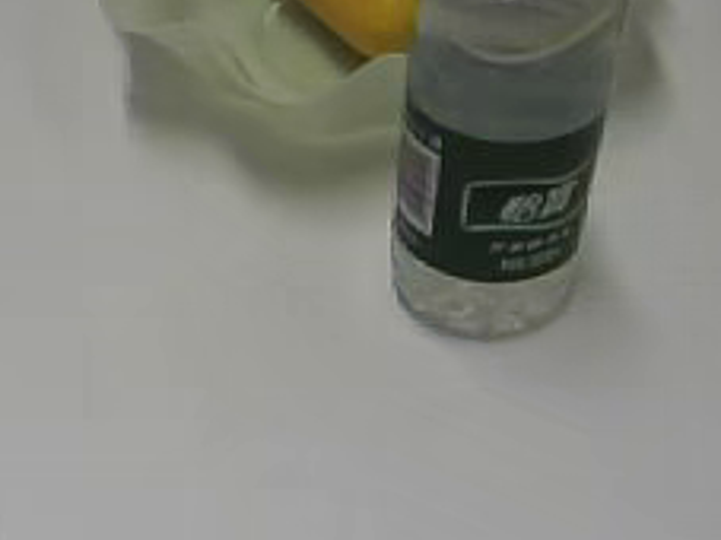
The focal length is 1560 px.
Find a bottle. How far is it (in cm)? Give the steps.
Location: (509, 96)
Opposite edges: (416, 38), (614, 70)
Span in pixels = √((614 − 416)² + (70 − 38)²) = 201 px
Real span ≈ 5.5 cm
Distance = focal length × real span ÷ span in pixels = 1560 × 5.5 ÷ 201 = 42.7 cm
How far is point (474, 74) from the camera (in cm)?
42.7
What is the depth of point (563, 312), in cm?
50.2
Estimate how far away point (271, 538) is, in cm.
44.8
